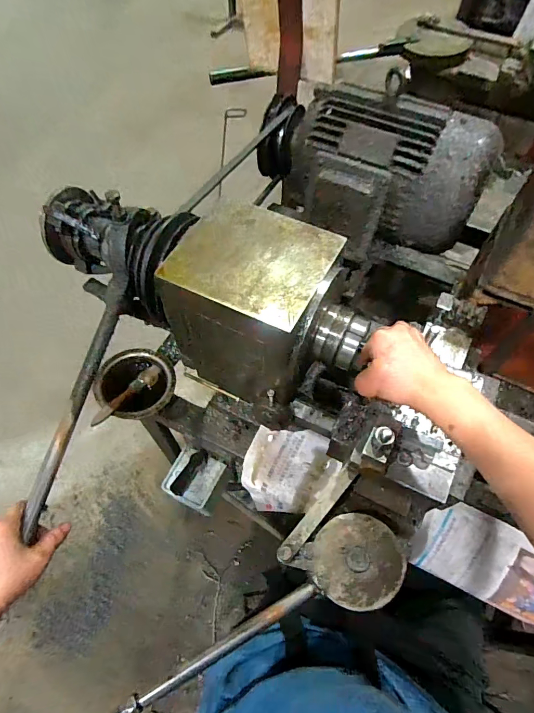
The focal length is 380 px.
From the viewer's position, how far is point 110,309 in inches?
20.52

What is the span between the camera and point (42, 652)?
101.1cm

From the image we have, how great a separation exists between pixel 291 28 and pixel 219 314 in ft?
2.228

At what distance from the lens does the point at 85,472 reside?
4.328 feet

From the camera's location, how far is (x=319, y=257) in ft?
1.509

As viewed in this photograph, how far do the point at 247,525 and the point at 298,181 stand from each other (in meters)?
1.010

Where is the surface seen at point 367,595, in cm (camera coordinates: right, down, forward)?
(10.7, 25.6, 36.7)

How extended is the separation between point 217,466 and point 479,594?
0.461 metres

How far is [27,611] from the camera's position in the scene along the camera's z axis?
104.6 centimetres

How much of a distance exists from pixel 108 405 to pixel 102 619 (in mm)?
919

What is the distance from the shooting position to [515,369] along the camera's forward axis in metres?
0.682

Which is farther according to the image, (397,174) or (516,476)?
(397,174)

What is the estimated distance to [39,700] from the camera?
951 mm

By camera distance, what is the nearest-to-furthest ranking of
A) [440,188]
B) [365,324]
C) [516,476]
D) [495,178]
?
[516,476] < [365,324] < [440,188] < [495,178]

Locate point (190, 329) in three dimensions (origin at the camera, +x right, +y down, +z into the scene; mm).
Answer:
(-101, -29, 507)

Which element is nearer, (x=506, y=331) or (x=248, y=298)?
(x=248, y=298)

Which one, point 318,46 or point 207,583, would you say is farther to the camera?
point 207,583

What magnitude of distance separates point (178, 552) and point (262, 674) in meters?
0.843

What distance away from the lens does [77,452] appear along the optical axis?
132.7 cm

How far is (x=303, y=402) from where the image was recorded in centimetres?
54.6

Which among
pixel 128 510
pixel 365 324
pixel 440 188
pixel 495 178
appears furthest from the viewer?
pixel 128 510

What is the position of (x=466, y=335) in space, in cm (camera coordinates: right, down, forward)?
(29.1, -2.2, 57.2)

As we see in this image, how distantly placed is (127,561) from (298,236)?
119.7 cm
